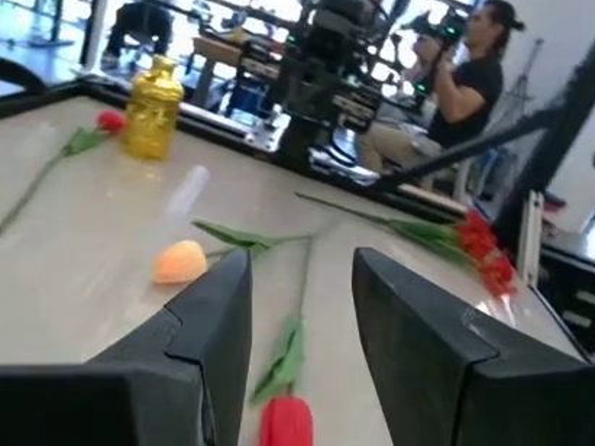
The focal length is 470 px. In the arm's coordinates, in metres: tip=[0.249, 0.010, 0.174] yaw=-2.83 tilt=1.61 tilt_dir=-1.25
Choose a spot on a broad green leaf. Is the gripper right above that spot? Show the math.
Broad green leaf: at (275, 383)
Going straight down, the gripper lands: below the picture
Error right in the picture ≈ 0.058 m
Error up in the picture ≈ 0.171 m
Picture right, in the arm's axes = (cos(yaw), sin(yaw)) = (cos(-2.83), sin(-2.83)) = (-0.952, -0.307)
Picture up, in the arm's axes = (-sin(yaw), cos(yaw)) = (0.307, -0.952)
Move = error right × picture right + error up × picture up = 0.058 × (-0.952, -0.307) + 0.171 × (0.307, -0.952) = (-0.003, -0.181) m
Target = tip + move = (0.249, 0.010) + (-0.003, -0.181) = (0.246, -0.171) m
Distance to move = √((-0.003)² + (-0.181)²) = 0.181 m
Lined up (within 0.02 m)? 0.181 ≥ 0.02, so no
